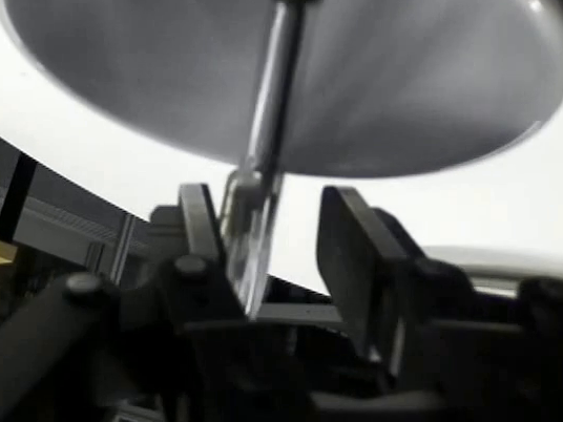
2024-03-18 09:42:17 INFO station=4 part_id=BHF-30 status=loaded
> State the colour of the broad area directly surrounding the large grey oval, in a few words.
Bright white
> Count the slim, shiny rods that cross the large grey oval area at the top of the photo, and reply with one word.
One
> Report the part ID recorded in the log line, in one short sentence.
The part ID is BHF-30.
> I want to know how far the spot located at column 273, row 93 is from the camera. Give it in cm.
15.1 centimeters
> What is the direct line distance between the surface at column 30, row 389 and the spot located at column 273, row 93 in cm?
8.2 centimeters
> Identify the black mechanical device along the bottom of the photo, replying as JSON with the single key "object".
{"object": "gripper"}
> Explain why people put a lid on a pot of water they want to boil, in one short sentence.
A lid traps heat so the water boils sooner.
